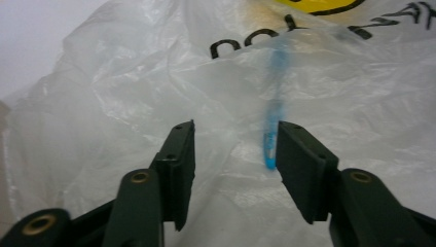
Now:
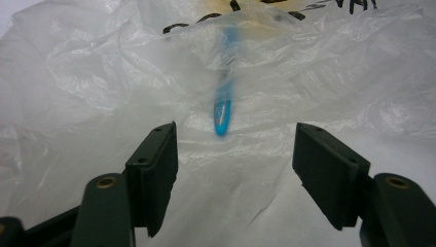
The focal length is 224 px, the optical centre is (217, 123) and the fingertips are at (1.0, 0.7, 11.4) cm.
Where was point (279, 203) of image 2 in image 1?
out of view
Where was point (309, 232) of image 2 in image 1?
out of view
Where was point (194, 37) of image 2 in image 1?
[248, 63]
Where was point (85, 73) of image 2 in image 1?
[132, 99]
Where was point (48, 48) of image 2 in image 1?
[94, 69]
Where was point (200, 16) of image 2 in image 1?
[249, 32]
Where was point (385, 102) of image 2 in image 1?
out of view
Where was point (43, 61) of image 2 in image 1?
[90, 84]
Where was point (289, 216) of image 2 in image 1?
out of view
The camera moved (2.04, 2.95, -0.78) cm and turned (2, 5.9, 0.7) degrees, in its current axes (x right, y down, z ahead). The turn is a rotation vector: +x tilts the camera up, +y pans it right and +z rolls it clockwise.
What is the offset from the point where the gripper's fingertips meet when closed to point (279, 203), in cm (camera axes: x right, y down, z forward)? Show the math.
Same point in image 1: out of view, so can't triangulate
Estimated depth: about 14.4 cm
Right of the camera = (x - centre x) * depth / focal length = (279 - 217) * 14.4 / 224 = 4.0 cm
Down from the camera = (y - centre y) * depth / focal length = (203 - 123) * 14.4 / 224 = 5.1 cm
Offset = (right, down, depth) - fingertips = (4.0, 5.1, 14.4) - (1.0, 0.7, 11.4) = (3.0, 4.4, 3.0) cm
Would closing now pinch that exact spot? no
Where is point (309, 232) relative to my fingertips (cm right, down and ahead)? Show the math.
Same point in image 1: out of view, so can't triangulate
Estimated depth: about 13.6 cm
Right of the camera = (x - centre x) * depth / focal length = (309 - 217) * 13.6 / 224 = 5.6 cm
Down from the camera = (y - centre y) * depth / focal length = (232 - 123) * 13.6 / 224 = 6.6 cm
Offset = (right, down, depth) - fingertips = (5.6, 6.6, 13.6) - (1.0, 0.7, 11.4) = (4.6, 5.9, 2.2) cm
Would closing now pinch that exact spot? no
